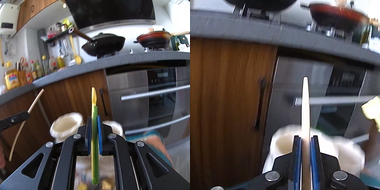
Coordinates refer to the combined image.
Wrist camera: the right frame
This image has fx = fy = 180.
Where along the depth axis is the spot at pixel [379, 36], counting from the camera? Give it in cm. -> 113.8 cm
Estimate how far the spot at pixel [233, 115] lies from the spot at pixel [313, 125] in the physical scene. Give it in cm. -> 29.8 cm
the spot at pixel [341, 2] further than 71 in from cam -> no
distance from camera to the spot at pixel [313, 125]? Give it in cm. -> 62.1 cm
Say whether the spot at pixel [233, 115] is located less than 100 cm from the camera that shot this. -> yes
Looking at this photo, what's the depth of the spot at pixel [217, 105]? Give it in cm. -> 42.2 cm
